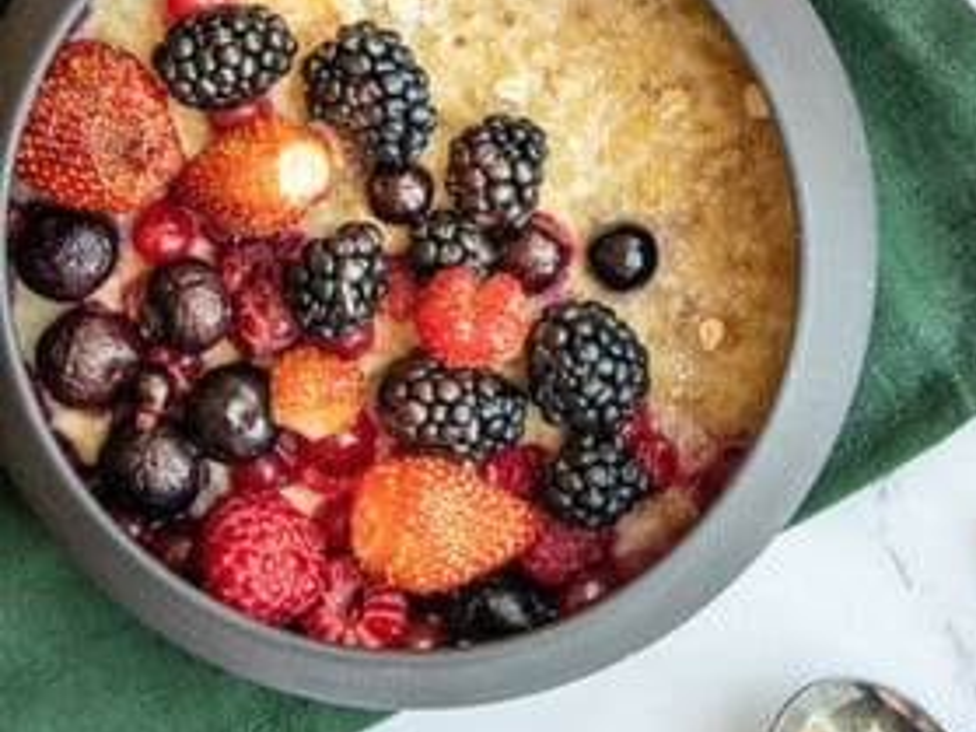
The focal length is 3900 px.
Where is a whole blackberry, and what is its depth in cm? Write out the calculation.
Location: (449, 408)
Edges: (379, 394), (522, 422)
Apparent size = √((522 − 379)² + (422 − 394)²) = 146 px
Actual size ≈ 2.3 cm
Depth = focal length × actual size ÷ apparent size = 3900 × 2.3 ÷ 146 = 61.4 cm
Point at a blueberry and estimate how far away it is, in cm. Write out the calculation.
Location: (89, 358)
Edges: (43, 383), (138, 330)
Apparent size = √((138 − 43)² + (383 − 330)²) = 109 px
Actual size ≈ 1.7 cm
Depth = focal length × actual size ÷ apparent size = 3900 × 1.7 ÷ 109 = 60.8 cm
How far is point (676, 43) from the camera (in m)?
0.64
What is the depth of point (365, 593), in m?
0.64
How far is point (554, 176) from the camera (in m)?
0.64
